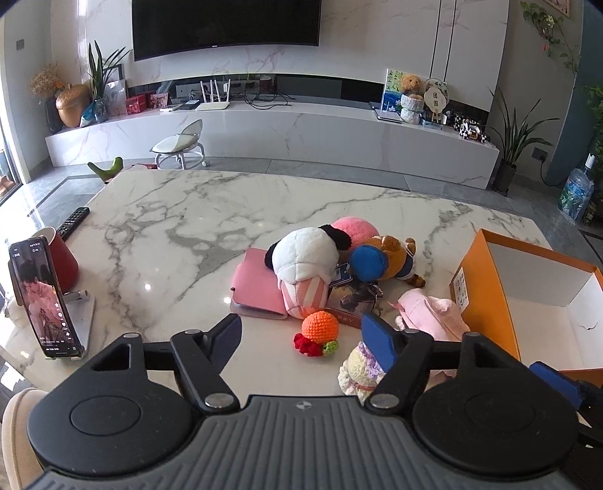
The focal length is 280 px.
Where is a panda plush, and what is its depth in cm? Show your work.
Pixel: (302, 260)
Edges: (298, 229), (327, 293)
Apparent size = sqrt((327 - 298)**2 + (293 - 229)**2) = 70 px
True size ~ 8.4 cm
Depth = focal length * true size / apparent size = 280 * 8.4 / 70 = 33.6 cm
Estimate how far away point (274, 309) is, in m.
0.33
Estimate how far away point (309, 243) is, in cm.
32.3
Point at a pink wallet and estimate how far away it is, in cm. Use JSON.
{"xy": [256, 287], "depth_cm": 35.1}
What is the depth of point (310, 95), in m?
1.55
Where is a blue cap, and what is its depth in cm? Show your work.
Pixel: (381, 260)
Edges: (351, 253), (383, 274)
Apparent size = sqrt((383 - 351)**2 + (274 - 253)**2) = 38 px
True size ~ 4.5 cm
Depth = focal length * true size / apparent size = 280 * 4.5 / 38 = 33.2 cm
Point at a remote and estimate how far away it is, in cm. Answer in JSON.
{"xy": [74, 222], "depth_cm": 44.6}
